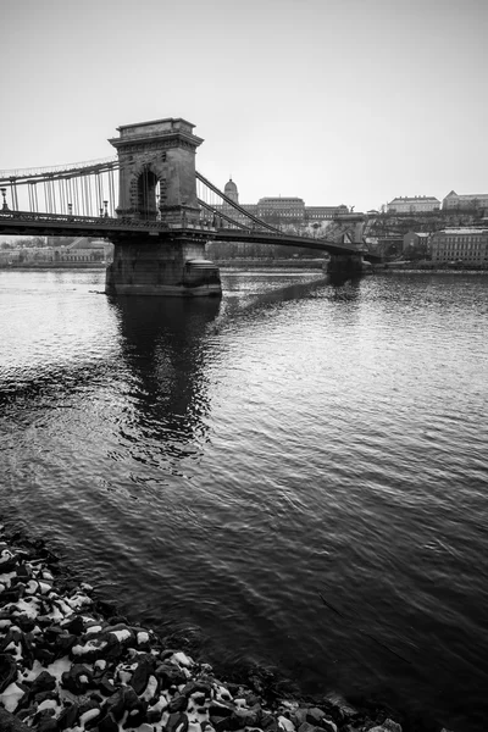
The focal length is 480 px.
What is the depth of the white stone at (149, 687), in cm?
593.4
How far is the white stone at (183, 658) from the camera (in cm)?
683.2
